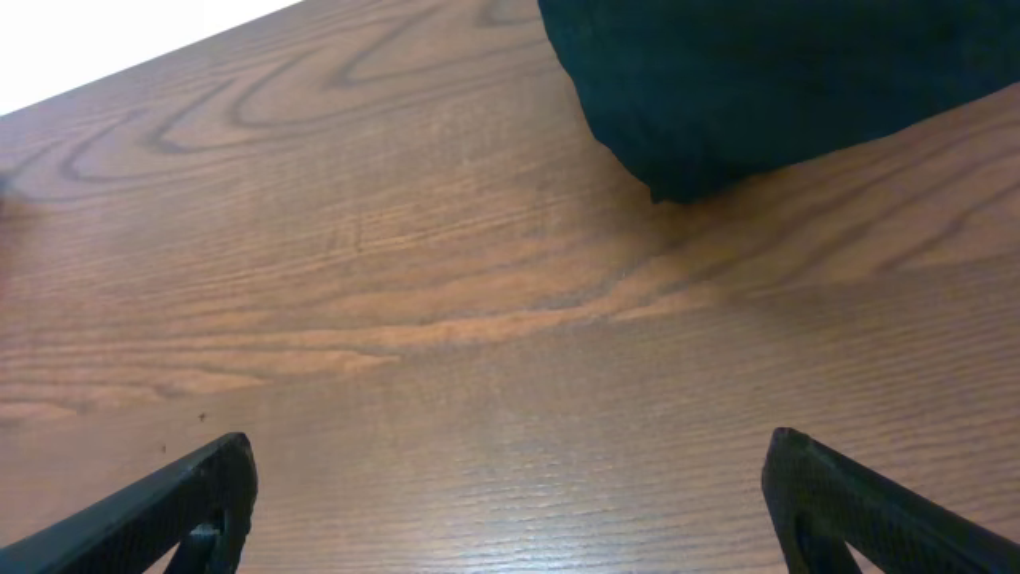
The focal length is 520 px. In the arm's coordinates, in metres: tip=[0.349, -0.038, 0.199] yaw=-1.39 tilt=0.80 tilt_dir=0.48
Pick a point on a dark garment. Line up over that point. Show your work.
Dark garment: pixel (780, 80)
Going straight down, the gripper lands at: (619, 465)
Gap right in the picture: about 0.105 m
Gap up in the picture: about 0.200 m
Picture right, in the arm's axes = (cos(yaw), sin(yaw)) = (cos(-1.39), sin(-1.39)) = (0.180, -0.984)
Picture up, in the arm's axes = (-sin(yaw), cos(yaw)) = (0.984, 0.180)
Move = gap right * picture right + gap up * picture up = 0.105 * (0.180, -0.984) + 0.200 * (0.984, 0.180) = (0.216, -0.067) m
Target = tip + move = (0.349, -0.038) + (0.216, -0.067) = (0.565, -0.105) m
Length of the move = sqrt(0.216^2 + (-0.067)^2) = 0.226 m
Already lined up (within 0.02 m)? 0.226 >= 0.02, so no
